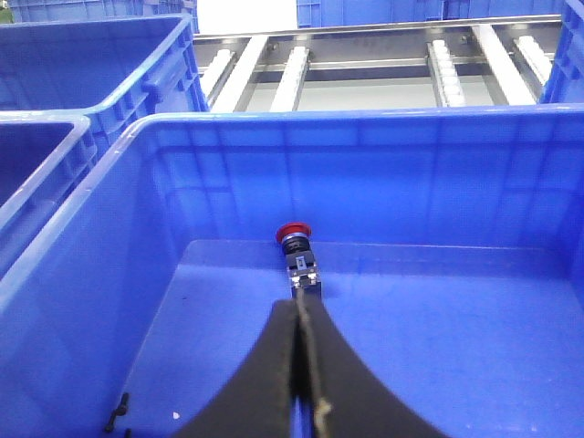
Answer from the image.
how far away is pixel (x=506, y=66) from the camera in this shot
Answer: It's roughly 81.3 cm from the lens.
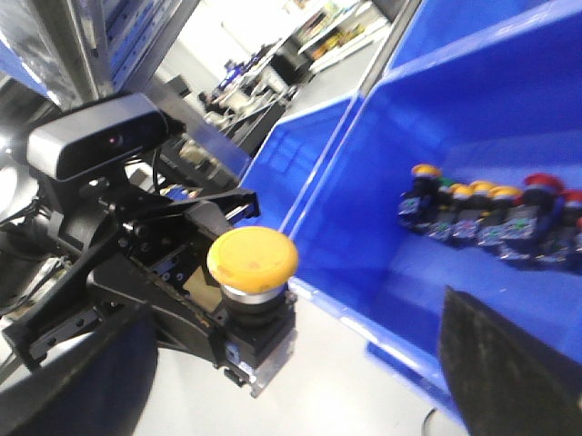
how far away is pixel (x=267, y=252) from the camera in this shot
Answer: It's roughly 18.9 cm from the lens.
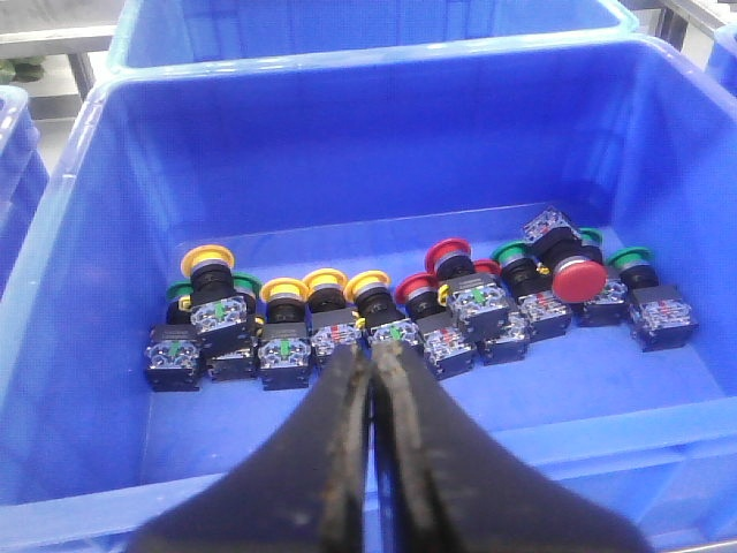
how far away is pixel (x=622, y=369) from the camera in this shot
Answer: It's roughly 41.3 cm from the lens.
